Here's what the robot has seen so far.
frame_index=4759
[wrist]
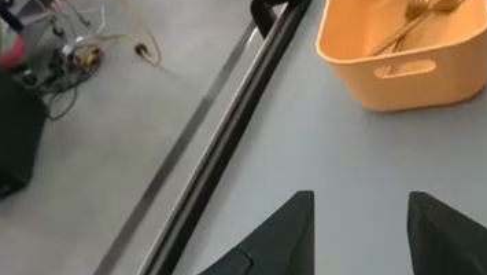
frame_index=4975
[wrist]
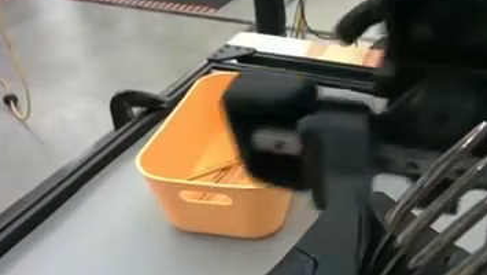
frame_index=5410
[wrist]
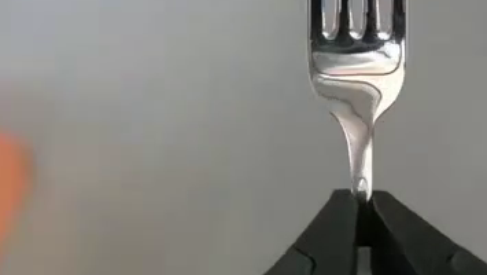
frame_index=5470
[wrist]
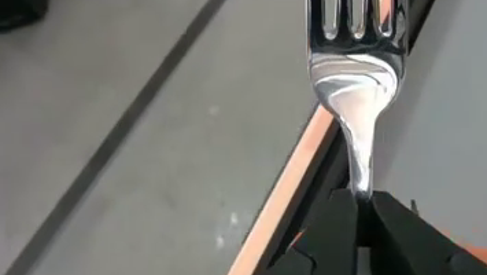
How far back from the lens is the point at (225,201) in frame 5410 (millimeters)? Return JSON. {"value_mm": 216}
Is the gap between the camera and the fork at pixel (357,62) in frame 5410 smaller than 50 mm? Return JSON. {"value": false}
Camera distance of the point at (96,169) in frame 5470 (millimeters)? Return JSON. {"value_mm": 1530}
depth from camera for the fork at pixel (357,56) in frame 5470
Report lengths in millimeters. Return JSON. {"value_mm": 105}
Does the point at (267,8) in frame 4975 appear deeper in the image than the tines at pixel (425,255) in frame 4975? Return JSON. {"value": true}
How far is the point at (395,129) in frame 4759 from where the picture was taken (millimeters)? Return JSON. {"value_mm": 371}
